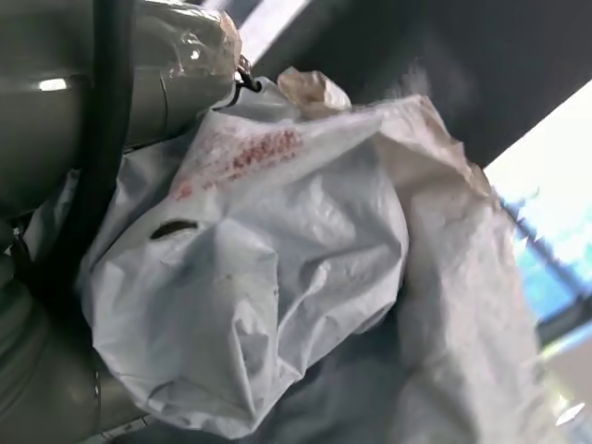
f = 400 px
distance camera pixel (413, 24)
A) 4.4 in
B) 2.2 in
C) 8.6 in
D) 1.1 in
C) 8.6 in
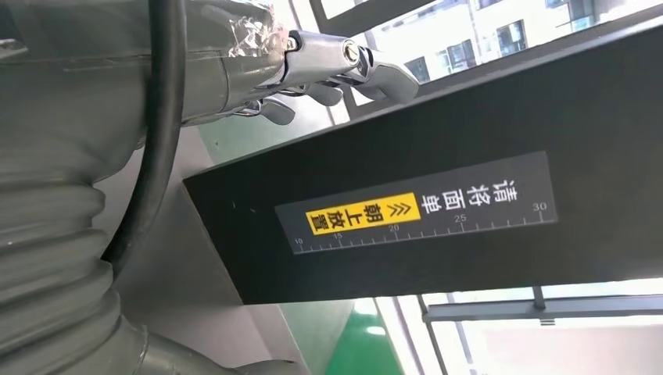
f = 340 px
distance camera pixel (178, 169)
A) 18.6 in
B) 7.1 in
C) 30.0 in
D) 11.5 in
D) 11.5 in
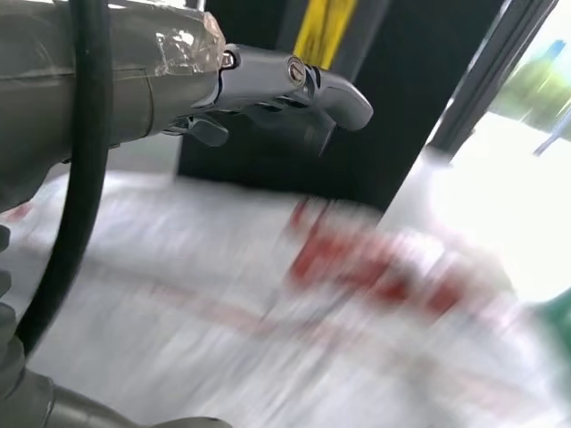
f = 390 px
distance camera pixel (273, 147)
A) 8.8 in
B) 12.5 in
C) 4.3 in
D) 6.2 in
A) 8.8 in
